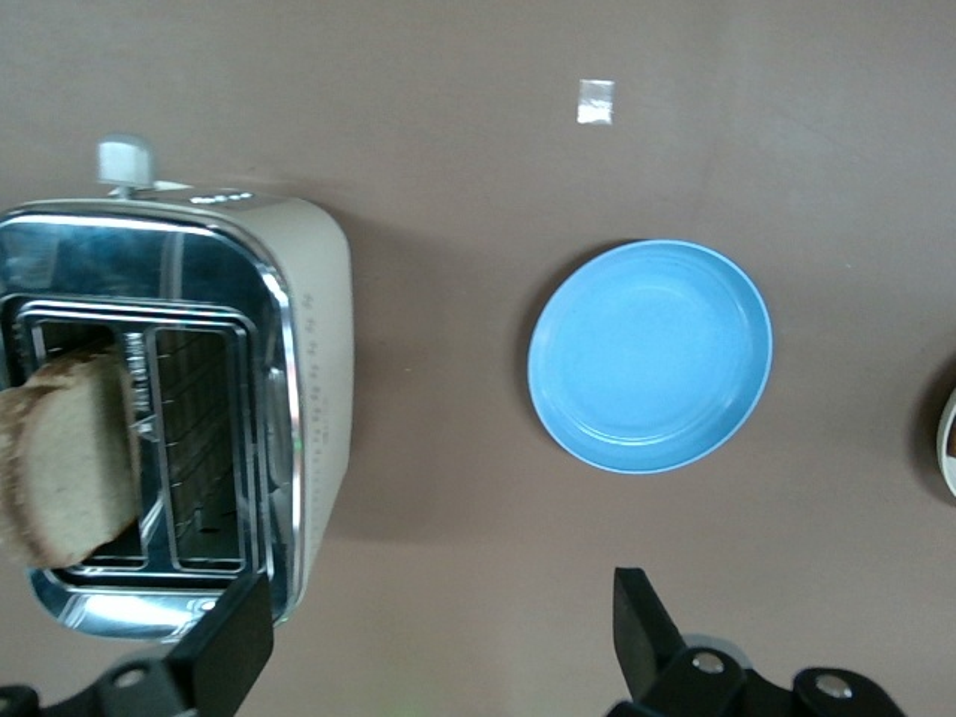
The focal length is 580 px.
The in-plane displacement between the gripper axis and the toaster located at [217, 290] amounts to 11.3 cm left and 8.8 cm up.
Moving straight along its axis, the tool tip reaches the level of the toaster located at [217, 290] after 11.2 cm.
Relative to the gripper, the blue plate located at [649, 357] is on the right.
